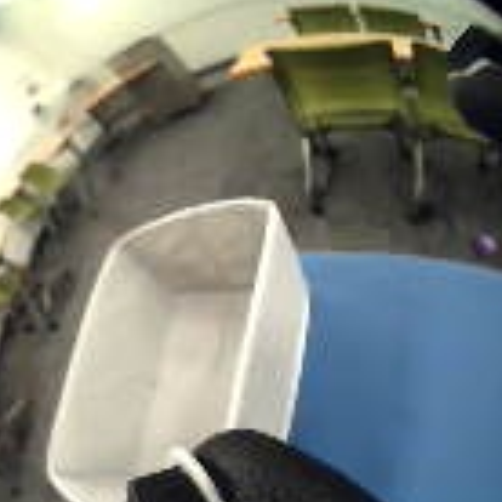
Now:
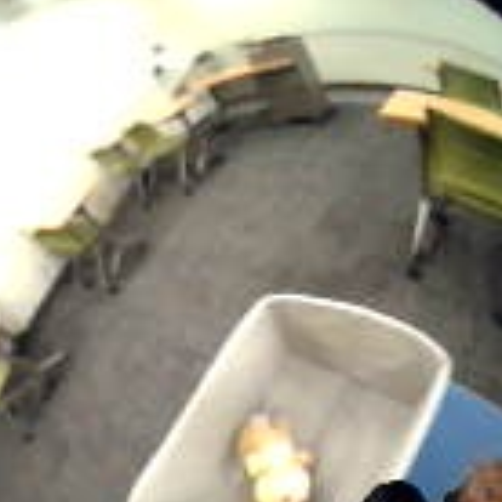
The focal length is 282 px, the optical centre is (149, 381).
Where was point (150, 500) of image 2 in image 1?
[68, 459]
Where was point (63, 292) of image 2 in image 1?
[9, 345]
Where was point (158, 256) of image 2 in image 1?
[84, 281]
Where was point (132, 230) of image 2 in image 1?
[54, 265]
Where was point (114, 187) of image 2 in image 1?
[25, 231]
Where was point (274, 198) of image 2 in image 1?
[172, 192]
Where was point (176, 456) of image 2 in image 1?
[80, 410]
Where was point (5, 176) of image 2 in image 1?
out of view
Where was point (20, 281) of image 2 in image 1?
out of view
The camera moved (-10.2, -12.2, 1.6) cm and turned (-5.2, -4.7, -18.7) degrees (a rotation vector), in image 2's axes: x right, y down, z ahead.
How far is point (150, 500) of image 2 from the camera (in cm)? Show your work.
Same point in image 1: (68, 459)
Lens distortion: too large to triangulate
Depth by eye ≈ 37.0 cm
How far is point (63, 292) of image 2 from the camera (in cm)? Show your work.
Same point in image 1: (9, 345)
Lens distortion: too large to triangulate
Depth by eye ≈ 259.9 cm
